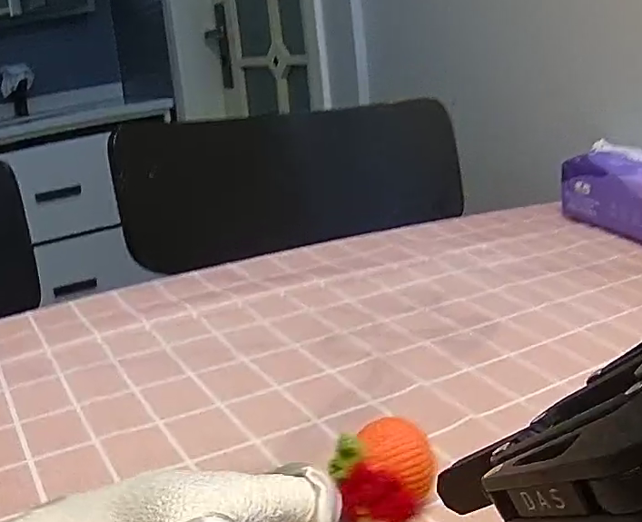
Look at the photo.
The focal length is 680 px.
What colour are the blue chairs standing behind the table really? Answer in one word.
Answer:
Black
From this vantage point, how far off is the spot at pixel [425, 30]? A rough figure will do. Reply in plain English.
Answer:
That's 1056 millimeters.
Of the purple tissue pack seen at [623, 201] and the point seen at [394, 452], which sits deeper in the scene? Reply in plain English.
Answer:
The purple tissue pack lies farther out.
In this picture, how far from the camera is the point seen at [376, 499]? A rough figure will do. Reply in plain English.
Answer:
Close to 275 millimeters.
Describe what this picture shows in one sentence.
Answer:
A black gripper and a whitish, textured object are on either side of a knitted-looking orange, red and green item at a table with a pink grid-patterned cover, with dark chairs, drawers and a door behind it.
Estimate the distance that separates the purple tissue pack seen at [623, 201] and the point seen at [376, 499]. A rough figure will do. Reply in plain English.
Answer:
About 549 millimeters.
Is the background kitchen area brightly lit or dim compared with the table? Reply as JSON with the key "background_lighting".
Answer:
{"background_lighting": "dim"}
